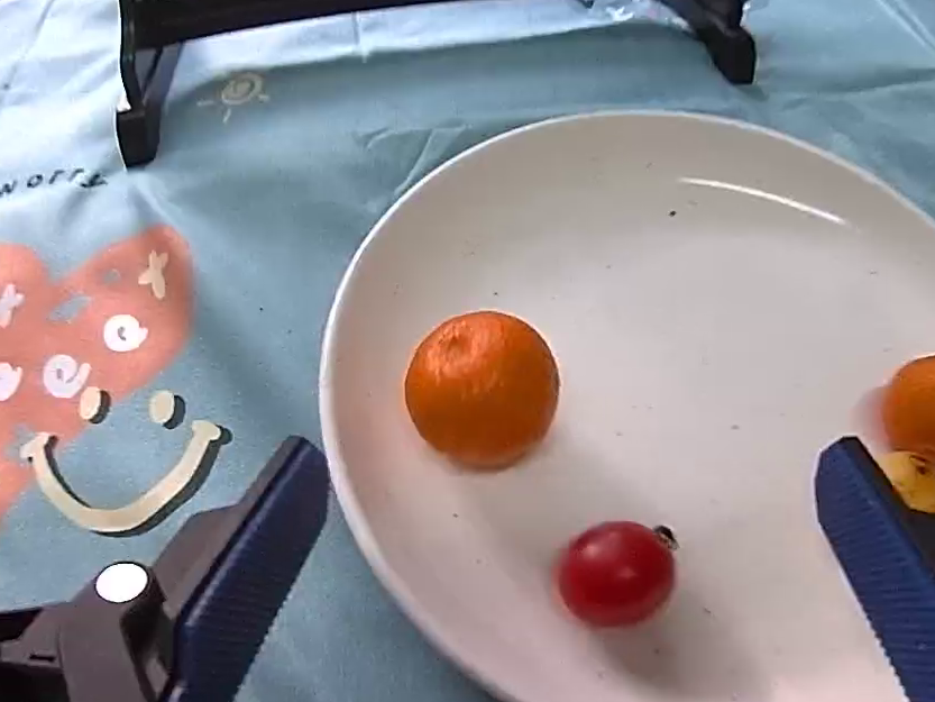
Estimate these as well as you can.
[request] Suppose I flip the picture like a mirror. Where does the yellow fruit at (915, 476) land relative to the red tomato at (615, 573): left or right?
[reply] Left
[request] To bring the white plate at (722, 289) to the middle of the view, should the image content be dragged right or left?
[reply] Left
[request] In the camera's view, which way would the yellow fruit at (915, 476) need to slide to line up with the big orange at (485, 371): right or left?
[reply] Left
